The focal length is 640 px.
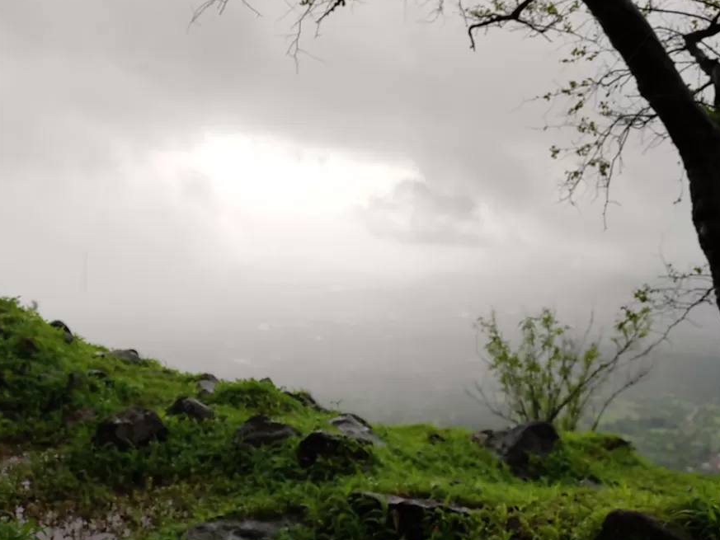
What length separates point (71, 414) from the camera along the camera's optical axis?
8.86 meters

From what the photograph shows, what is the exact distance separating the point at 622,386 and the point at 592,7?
784 centimetres

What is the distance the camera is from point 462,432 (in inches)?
418

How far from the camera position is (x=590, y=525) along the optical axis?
16.3 ft

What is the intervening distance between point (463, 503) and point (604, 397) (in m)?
8.56

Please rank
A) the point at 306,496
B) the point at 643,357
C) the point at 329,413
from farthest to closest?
the point at 643,357
the point at 329,413
the point at 306,496

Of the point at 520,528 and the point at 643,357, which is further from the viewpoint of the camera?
the point at 643,357

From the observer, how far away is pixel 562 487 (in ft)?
25.2

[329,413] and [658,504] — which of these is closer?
[658,504]

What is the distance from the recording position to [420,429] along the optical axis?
10.6 metres

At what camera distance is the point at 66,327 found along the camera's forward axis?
1316 cm

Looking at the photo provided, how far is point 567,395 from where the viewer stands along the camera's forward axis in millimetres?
12838

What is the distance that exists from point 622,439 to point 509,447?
7.57 feet

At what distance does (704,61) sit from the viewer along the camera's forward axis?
8.16 metres

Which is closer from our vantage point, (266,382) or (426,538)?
(426,538)

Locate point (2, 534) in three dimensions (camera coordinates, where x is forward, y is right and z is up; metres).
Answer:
(5.05, -2.61, -1.92)

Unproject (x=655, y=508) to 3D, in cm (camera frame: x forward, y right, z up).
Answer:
(497, 227, -182)

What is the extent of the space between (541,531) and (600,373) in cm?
802

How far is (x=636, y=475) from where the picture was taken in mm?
9266

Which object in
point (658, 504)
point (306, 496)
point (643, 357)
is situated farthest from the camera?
point (643, 357)

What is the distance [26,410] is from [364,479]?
16.1 feet

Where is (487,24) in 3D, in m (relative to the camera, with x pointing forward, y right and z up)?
(8.65, 1.79, 3.43)

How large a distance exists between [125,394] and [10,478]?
2911 millimetres
